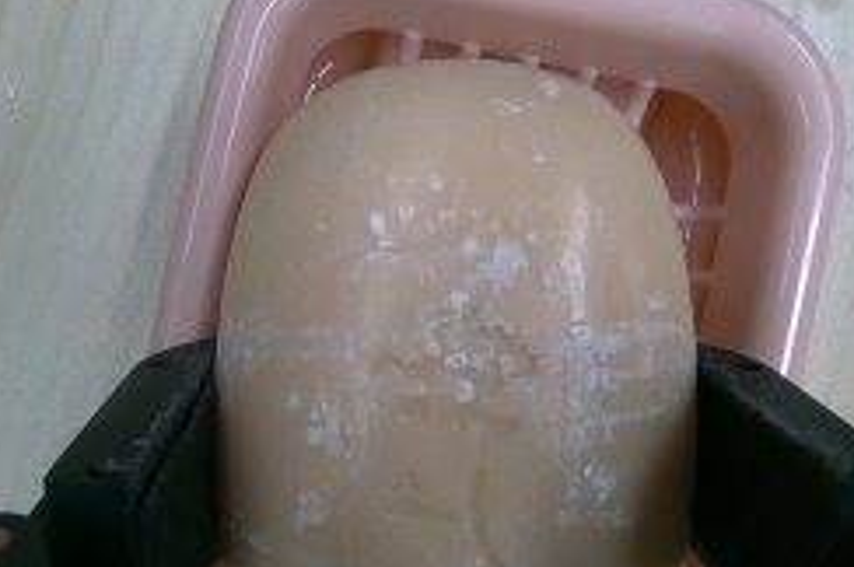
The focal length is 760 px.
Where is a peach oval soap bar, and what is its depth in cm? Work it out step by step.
Position in the image: (460, 418)
Edge pixels: (222, 413), (691, 413)
Apparent size = 691 - 222 = 469 px
Actual size ~ 5.0 cm
Depth = focal length * actual size / apparent size = 760 * 5.0 / 469 = 8.1 cm
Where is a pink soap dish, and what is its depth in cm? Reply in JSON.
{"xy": [796, 120], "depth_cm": 10.0}
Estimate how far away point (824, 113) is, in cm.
9.9
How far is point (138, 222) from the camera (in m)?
0.133
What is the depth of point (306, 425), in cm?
7.6
